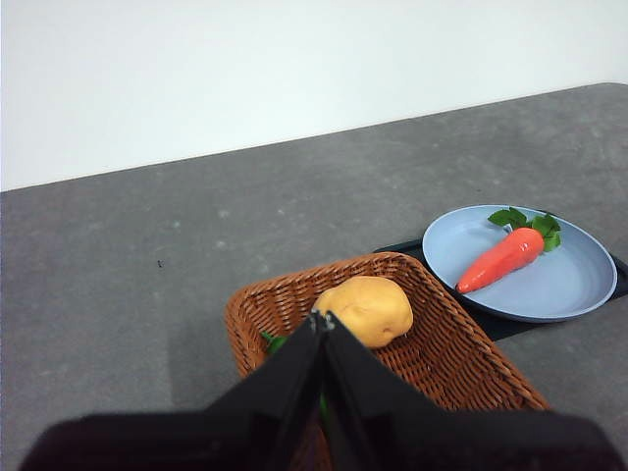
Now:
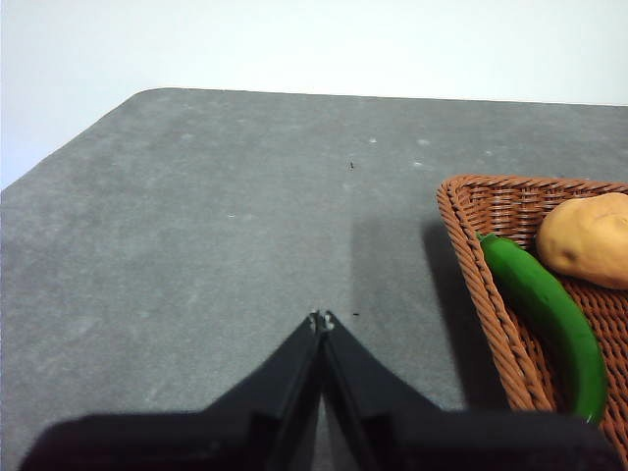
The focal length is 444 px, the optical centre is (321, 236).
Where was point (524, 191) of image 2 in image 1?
[295, 286]
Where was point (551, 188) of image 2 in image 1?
[315, 278]
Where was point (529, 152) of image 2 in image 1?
[313, 202]
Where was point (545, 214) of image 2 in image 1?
[315, 298]
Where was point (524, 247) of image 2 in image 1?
hidden
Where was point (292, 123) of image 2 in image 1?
[91, 221]
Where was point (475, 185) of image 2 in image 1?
[257, 294]
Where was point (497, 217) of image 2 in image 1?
[283, 310]
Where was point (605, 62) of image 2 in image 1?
[361, 92]
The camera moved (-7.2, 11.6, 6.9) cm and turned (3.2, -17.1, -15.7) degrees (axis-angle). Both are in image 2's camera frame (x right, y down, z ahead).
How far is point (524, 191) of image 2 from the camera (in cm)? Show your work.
Match in image 1: (295, 286)
Lens distortion: small
Corrected for the turn = (295, 286) rotated by (-3.2, 17.1, 15.7) degrees = (412, 322)
Disparity in y = 322 − 191 = 131 px
Pixels from centre = 322 − 236 = 86 px
Depth = (focal length × move down − pixels from centre × move ahead) / disparity = (444 × 11.6 − 86 × 6.9) / 131 = (5150.4 − 593.4) / 131 = 4557 / 131 = 34.8 cm
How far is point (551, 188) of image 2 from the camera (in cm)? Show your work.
Match in image 1: (315, 278)
Lens distortion: small
Corrected for the turn = (315, 278) rotated by (-3.2, 17.1, 15.7) degrees = (434, 320)
Disparity in y = 320 − 188 = 132 px
Pixels from centre = 320 − 236 = 84 px
Depth = (focal length × move down − pixels from centre × move ahead) / disparity = (444 × 11.6 − 84 × 6.9) / 132 = (5150.4 − 579.6) / 132 = 4570.8 / 132 = 34.6 cm
